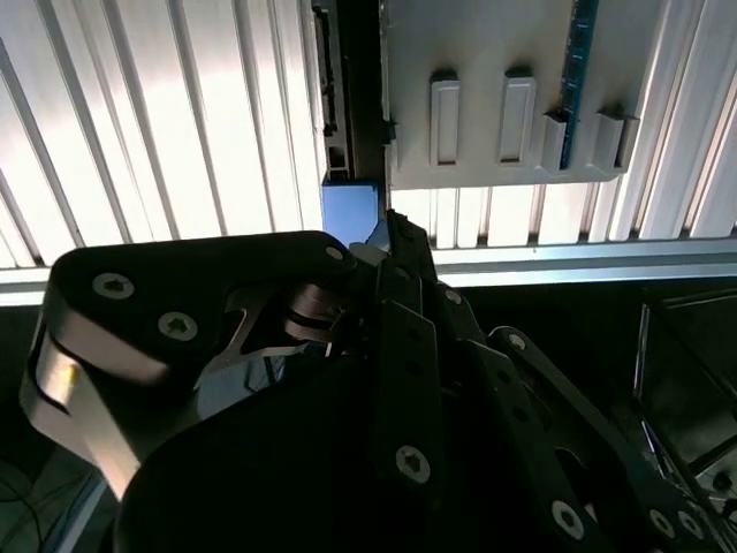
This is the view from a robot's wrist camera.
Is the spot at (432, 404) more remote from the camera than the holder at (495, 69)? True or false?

false

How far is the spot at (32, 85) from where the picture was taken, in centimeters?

about 29.5 cm

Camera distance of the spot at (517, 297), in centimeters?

about 129.6 cm

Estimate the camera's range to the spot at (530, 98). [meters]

about 0.285 m

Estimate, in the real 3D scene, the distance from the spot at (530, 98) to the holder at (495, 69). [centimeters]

about 2.8 cm

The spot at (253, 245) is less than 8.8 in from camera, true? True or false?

true

